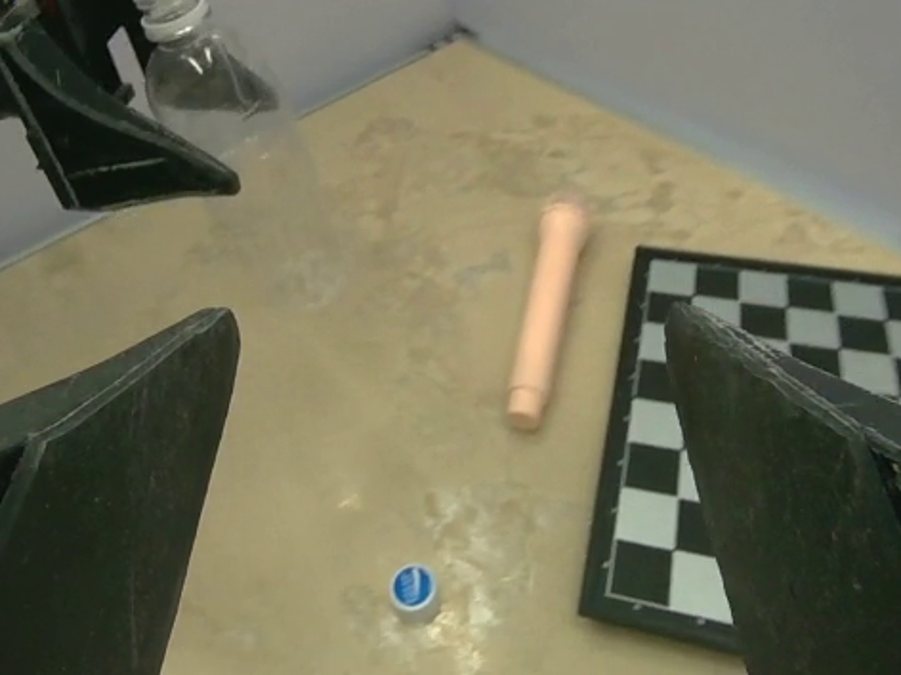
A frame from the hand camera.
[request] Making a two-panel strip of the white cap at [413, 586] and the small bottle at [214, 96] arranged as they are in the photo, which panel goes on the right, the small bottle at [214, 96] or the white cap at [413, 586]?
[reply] The white cap
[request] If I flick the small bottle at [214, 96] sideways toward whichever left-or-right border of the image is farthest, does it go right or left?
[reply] Right
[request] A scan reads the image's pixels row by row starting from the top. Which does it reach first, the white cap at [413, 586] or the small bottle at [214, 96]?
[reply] The small bottle
